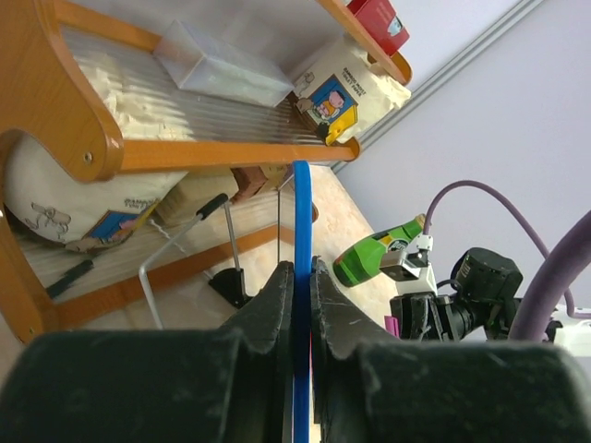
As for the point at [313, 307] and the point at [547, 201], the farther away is the point at [547, 201].
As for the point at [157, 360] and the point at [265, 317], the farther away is the point at [265, 317].
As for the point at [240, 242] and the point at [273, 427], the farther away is the point at [240, 242].
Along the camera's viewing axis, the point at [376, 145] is 40.0 inches out.
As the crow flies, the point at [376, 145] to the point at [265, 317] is 38.7 inches.
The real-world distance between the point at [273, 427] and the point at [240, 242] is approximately 16.1 inches.
